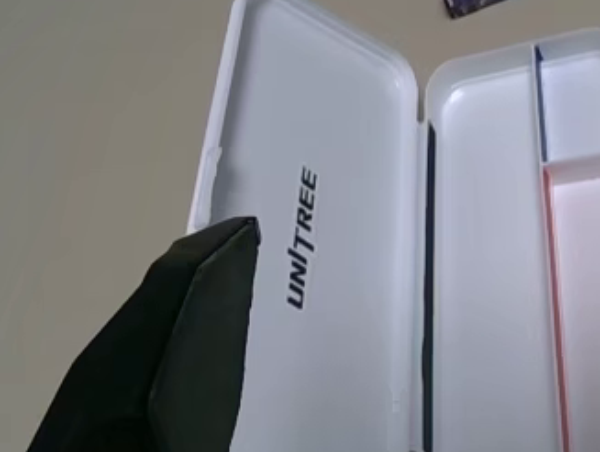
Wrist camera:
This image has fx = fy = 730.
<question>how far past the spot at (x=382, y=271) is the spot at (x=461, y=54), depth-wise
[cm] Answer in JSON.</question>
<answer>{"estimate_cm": 5.8}</answer>
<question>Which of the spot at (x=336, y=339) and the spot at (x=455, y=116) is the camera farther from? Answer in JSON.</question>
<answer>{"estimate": "spot at (x=455, y=116)"}</answer>
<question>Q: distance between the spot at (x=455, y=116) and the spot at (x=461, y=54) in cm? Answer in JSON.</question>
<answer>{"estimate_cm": 3.8}</answer>
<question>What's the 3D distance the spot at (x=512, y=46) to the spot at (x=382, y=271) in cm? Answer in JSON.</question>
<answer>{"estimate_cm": 11.2}</answer>
